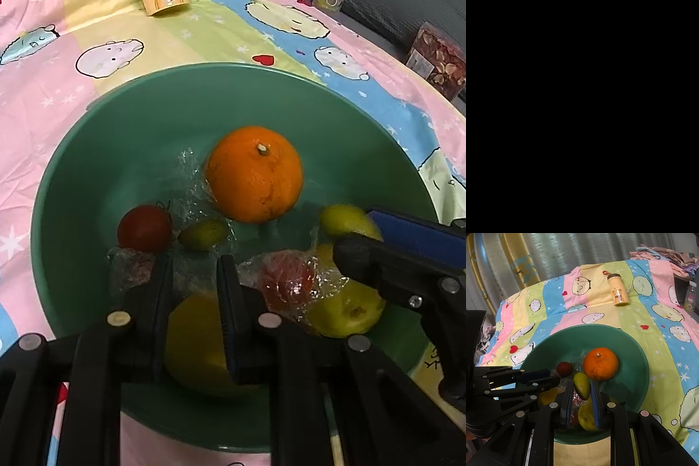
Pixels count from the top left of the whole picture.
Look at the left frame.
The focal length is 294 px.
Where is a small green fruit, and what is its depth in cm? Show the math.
Location: (203, 235)
Endpoints: (184, 247), (224, 221)
Apparent size = sqrt((224 - 184)**2 + (247 - 221)**2) = 48 px
Real size ~ 2.9 cm
Depth = focal length * real size / apparent size = 294 * 2.9 / 48 = 17.8 cm
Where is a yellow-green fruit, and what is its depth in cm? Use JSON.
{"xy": [349, 310], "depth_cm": 12.6}
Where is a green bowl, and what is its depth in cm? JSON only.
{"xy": [83, 145], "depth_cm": 14.2}
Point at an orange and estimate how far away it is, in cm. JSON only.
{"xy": [254, 181], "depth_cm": 16.8}
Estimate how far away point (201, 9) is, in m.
0.40
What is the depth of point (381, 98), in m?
0.32
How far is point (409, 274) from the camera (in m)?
0.08
